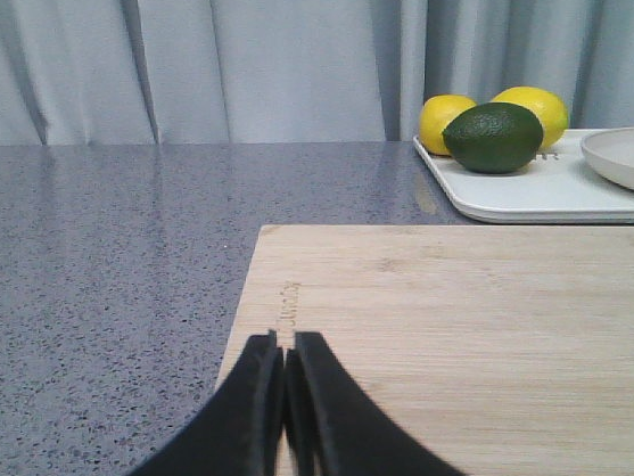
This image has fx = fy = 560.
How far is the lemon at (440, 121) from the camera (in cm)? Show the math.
Real size ≈ 6.1 cm
Opposite edges: (426, 149), (455, 94)
Size in pixels = √((455 - 426)² + (149 - 94)²) = 62 px
Distance = focal length · real size / size in pixels = 560 · 6.1 / 62 = 55.1 cm
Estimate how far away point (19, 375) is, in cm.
26.0
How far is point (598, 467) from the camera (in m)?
0.18
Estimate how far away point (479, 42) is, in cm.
65.3
